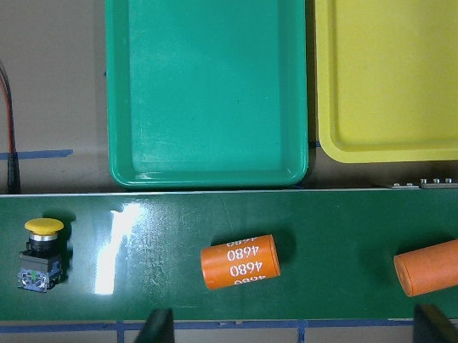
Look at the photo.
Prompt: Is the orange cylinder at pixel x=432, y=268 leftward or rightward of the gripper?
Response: right

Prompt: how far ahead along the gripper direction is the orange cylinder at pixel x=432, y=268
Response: approx. 26.6 centimetres

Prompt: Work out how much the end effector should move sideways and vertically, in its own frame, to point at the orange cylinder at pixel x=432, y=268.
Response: right: 17.4 centimetres, then down: 7.7 centimetres

